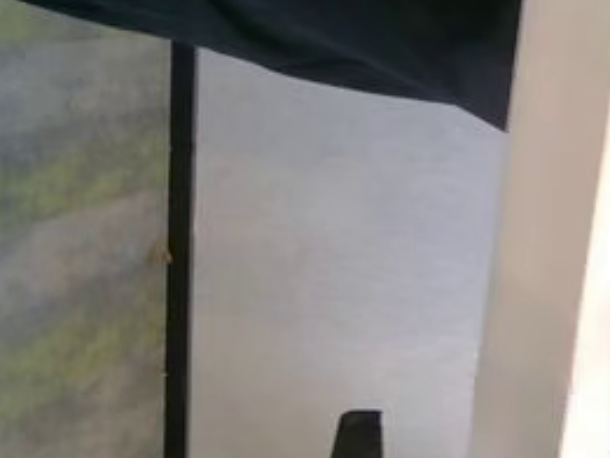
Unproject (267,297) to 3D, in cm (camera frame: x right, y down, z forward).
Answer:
(-5.3, 10.6, 146.3)

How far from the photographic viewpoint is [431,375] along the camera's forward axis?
136.3 centimetres

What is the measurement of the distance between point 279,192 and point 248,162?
0.066 m

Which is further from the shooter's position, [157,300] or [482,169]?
[157,300]

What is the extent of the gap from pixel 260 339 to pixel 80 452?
29.9cm

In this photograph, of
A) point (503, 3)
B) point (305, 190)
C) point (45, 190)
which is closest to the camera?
point (503, 3)

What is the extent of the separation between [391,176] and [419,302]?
0.189 meters

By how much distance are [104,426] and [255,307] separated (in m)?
0.278

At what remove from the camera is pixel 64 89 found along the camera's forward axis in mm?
1242

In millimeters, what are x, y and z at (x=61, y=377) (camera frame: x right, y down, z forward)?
(-324, 201, 1343)

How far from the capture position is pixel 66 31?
1.227 m

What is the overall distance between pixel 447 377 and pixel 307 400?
24.0 cm

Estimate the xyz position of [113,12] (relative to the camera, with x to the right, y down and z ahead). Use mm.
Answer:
(-162, -188, 833)

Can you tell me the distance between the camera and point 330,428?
1465 millimetres

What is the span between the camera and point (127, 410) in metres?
1.492

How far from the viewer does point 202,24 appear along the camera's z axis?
0.777m

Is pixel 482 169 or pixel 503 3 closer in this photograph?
pixel 503 3

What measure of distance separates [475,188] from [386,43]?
61.8 centimetres

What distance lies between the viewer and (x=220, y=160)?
144.7 centimetres

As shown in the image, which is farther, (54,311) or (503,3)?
(54,311)

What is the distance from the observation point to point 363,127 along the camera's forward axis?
1327 mm

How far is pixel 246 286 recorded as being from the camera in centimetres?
147.7

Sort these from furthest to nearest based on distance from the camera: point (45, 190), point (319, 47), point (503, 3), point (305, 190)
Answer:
point (305, 190) > point (45, 190) > point (319, 47) > point (503, 3)
